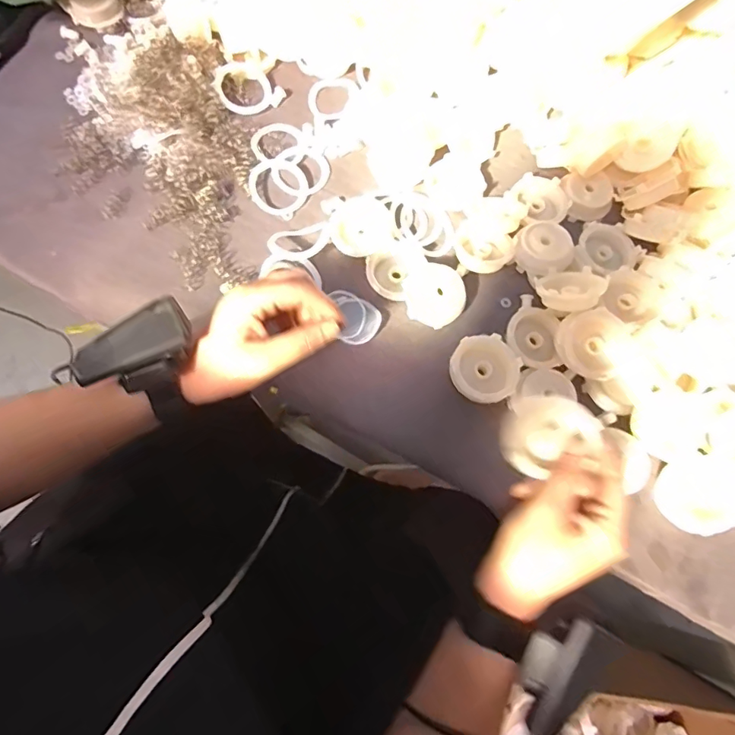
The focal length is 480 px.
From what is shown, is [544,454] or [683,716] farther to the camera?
[683,716]

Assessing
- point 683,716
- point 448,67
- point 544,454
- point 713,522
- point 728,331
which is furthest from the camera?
point 683,716

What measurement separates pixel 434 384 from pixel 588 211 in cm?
23.1

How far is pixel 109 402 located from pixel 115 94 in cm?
31.3

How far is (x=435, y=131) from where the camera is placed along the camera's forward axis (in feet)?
1.54

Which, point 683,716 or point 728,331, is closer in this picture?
point 728,331

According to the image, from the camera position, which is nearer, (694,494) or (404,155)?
(694,494)

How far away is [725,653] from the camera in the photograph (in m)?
0.71

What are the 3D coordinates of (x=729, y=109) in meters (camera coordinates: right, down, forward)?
(0.351, -0.251, 0.462)

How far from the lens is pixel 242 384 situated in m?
0.32

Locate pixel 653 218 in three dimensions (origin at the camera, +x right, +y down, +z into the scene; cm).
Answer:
(25.5, -13.3, 42.6)

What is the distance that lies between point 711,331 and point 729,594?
21.3 centimetres

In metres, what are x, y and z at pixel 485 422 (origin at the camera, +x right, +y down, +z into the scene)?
(0.095, 0.044, 0.387)

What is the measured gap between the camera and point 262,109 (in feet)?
1.55

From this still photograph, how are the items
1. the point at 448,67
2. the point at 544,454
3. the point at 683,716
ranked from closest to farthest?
the point at 544,454 → the point at 448,67 → the point at 683,716

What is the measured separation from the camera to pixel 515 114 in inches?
18.97

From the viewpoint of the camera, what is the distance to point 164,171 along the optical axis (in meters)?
0.45

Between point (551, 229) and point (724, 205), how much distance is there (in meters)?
0.17

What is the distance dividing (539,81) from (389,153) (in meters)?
0.17

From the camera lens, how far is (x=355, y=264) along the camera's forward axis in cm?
42.3

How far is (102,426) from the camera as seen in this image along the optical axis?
0.34 metres

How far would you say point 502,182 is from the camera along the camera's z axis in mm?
471

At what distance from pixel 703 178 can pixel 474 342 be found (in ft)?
0.96
